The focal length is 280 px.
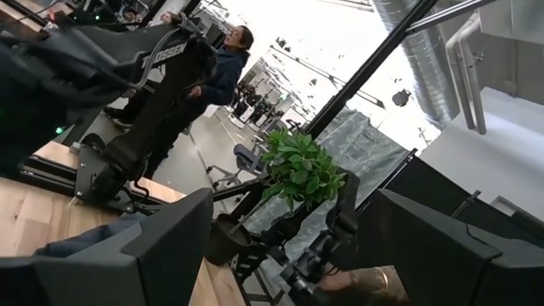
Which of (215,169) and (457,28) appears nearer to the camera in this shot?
(457,28)

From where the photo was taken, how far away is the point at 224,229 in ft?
2.39

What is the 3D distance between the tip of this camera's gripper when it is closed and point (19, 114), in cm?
25.5

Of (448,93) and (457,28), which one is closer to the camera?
(457,28)

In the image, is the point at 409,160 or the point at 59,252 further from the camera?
the point at 409,160

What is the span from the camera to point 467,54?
7.842 ft

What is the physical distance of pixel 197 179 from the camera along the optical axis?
131.09 inches

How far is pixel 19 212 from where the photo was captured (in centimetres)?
46.7

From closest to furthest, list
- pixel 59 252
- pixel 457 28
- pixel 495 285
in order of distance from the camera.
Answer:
pixel 495 285, pixel 59 252, pixel 457 28

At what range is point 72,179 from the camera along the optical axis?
0.59m

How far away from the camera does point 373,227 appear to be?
2161 mm

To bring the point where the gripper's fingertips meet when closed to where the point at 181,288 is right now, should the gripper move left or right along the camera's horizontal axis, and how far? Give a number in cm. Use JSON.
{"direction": "left", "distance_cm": 3.7}

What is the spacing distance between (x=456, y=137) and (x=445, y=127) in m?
0.19

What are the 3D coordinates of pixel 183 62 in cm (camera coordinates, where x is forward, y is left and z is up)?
(49.8, 16.5, 16.8)

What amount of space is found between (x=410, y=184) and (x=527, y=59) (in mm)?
1841

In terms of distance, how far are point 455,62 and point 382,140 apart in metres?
1.04

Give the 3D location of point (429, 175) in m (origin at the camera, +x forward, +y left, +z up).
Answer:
(2.234, -1.273, -0.166)

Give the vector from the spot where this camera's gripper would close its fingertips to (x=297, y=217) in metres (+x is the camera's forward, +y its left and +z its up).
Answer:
(0.902, -0.078, -0.208)

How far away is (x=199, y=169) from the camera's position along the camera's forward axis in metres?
3.63

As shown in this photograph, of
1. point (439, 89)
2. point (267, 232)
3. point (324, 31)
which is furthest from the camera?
point (324, 31)

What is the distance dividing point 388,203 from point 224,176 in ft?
12.23

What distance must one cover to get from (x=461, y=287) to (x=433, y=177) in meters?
2.49

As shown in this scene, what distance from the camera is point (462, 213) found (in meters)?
2.04

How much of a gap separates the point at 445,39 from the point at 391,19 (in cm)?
66.1

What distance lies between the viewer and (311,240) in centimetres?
255.2

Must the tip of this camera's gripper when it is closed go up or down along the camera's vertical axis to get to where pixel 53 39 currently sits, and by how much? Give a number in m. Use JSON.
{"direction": "up", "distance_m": 0.130}

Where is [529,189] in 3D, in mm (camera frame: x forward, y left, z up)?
(2765, -2593, -353)
